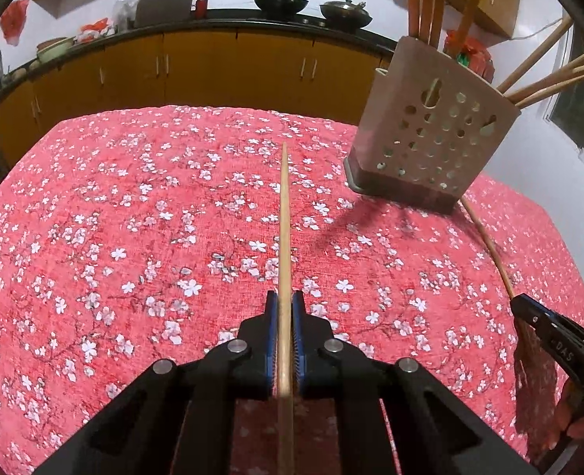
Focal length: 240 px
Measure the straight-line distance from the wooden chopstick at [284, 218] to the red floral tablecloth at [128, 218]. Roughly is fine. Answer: About 11 cm.
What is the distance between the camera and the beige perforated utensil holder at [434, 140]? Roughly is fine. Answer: About 16 cm.
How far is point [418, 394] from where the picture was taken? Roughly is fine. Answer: About 5 cm.
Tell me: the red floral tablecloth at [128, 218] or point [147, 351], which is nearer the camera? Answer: Point [147, 351].
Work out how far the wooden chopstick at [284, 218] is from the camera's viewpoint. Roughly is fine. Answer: About 16 cm.
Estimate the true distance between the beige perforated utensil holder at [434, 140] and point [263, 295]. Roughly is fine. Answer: About 18 cm.
